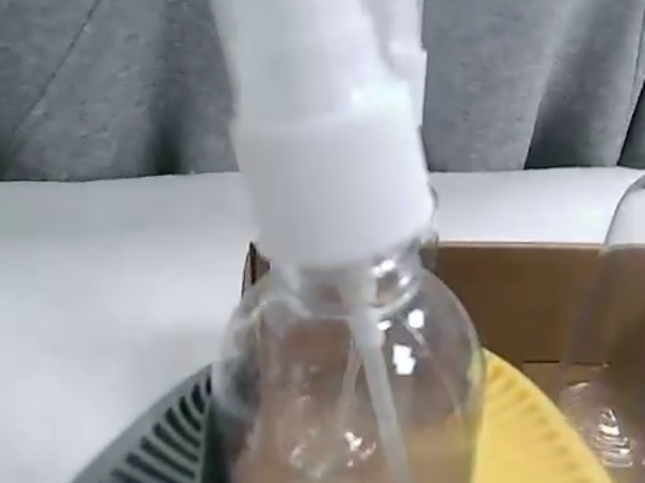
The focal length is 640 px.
How far away does the spot at pixel (12, 72) sit from the point where this was shot? -> 31.2 cm.
If I drew a straight line from the spot at pixel (637, 156) to the spot at pixel (84, 94), how long would it be? -> 33.7 cm.
camera to the spot at pixel (543, 10) distance pls -> 33.5 cm.
What's the z-distance of the spot at pixel (637, 156) from the camera? -> 41.8 cm.
distance from camera to the spot at pixel (84, 94)? -> 32.0 cm.
